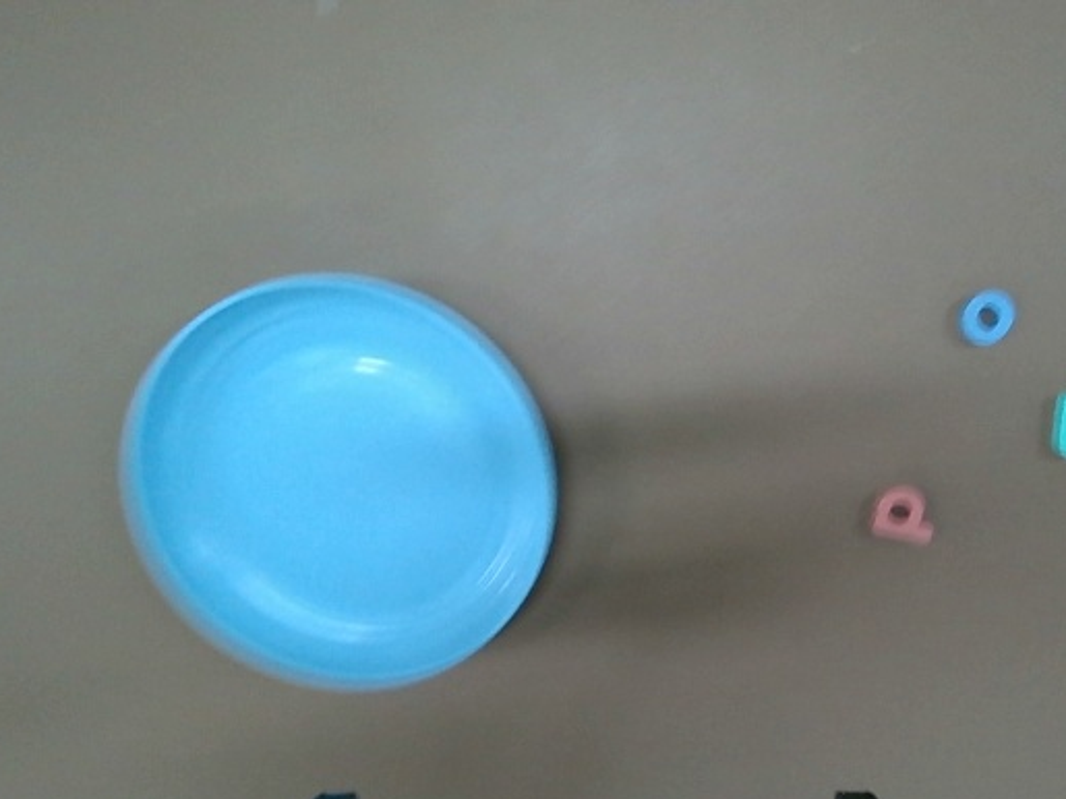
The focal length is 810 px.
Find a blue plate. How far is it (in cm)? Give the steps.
Location: (338, 470)
Opposite edges: (185, 328), (492, 635)
Span in pixels = √((492 - 185)² + (635 - 328)²) = 434 px
Real span ≈ 19.7 cm
Depth = focal length × real span / span in pixels = 810 × 19.7 / 434 = 36.8 cm
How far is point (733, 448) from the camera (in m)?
0.40
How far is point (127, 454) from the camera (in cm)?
38.8
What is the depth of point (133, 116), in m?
0.35
